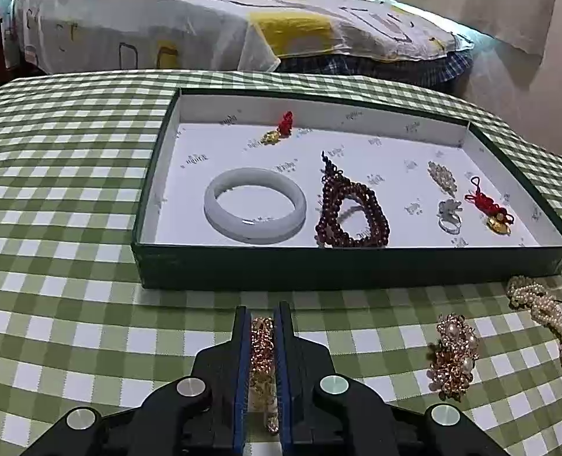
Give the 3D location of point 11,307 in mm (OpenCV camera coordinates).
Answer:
(-149, 45, 155)

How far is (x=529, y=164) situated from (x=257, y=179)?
412 millimetres

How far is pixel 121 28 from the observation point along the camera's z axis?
737mm

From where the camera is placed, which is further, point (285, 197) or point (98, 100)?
point (98, 100)

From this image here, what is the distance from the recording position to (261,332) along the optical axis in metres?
0.133

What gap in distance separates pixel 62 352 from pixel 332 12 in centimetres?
100.9

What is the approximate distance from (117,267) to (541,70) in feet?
6.223

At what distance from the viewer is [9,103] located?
0.341 m

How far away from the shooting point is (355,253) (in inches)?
7.11

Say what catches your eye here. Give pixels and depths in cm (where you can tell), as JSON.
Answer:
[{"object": "crystal brooch", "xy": [443, 175], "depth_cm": 32.0}, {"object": "white bangle", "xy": [255, 204]}, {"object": "silver ring", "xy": [449, 217]}, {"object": "shallow green tray", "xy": [351, 269], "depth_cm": 19.1}, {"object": "pearl-and-gold brooch", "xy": [454, 353], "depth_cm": 16.4}, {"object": "dark red bead strand", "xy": [348, 207]}]

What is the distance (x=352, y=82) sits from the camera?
1.810 feet

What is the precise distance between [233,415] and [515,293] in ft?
0.743

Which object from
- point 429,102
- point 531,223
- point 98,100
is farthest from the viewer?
point 429,102

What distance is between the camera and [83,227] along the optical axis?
0.209 m

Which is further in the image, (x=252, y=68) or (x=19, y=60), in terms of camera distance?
(x=19, y=60)

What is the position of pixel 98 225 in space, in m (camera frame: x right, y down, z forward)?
(-0.120, -0.002, 0.214)

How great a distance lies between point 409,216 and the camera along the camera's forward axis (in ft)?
0.876

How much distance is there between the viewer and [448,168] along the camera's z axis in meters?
0.343
